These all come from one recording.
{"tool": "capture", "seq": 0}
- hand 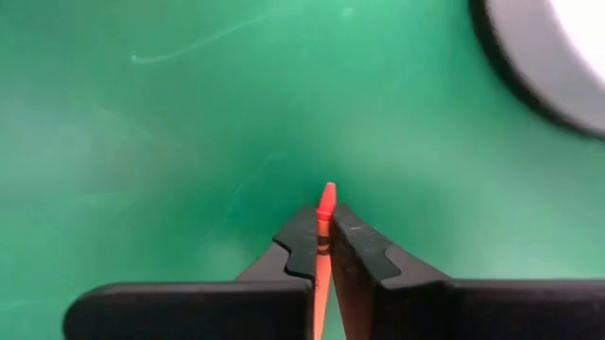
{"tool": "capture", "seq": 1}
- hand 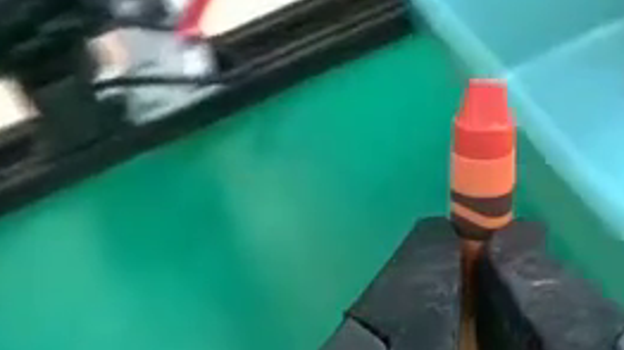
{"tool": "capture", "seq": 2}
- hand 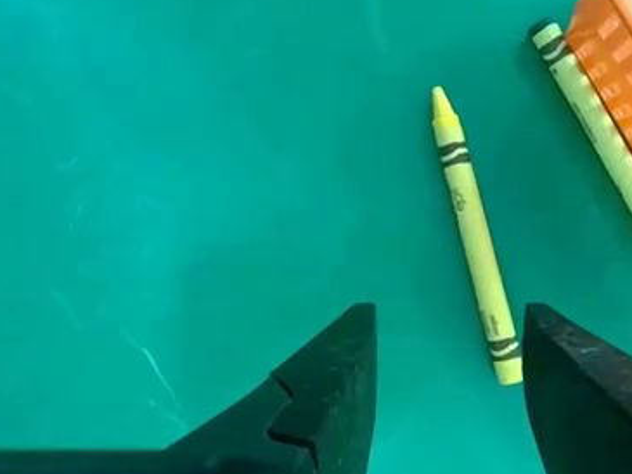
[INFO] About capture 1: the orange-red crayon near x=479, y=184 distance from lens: 97 mm
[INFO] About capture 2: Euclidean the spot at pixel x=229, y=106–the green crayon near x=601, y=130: 113 mm
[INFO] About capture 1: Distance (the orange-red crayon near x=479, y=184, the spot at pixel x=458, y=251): 9 mm
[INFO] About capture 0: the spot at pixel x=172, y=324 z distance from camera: 35 mm
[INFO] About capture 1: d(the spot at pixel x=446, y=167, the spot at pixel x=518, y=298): 323 mm
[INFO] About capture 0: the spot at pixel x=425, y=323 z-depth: 44 mm
